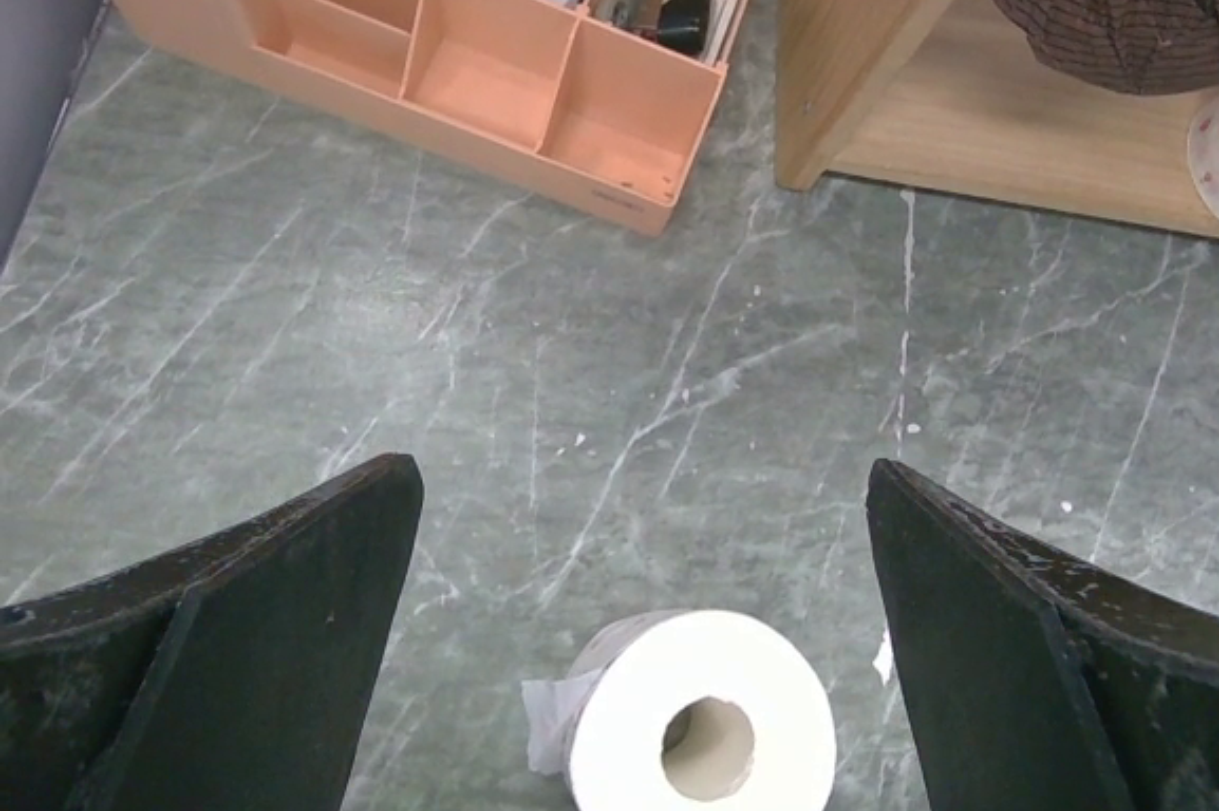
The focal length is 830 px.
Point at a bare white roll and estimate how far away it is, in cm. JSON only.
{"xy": [740, 702], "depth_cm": 33.4}
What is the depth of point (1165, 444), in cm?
54.7
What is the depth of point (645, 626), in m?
0.35
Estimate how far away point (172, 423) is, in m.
0.42
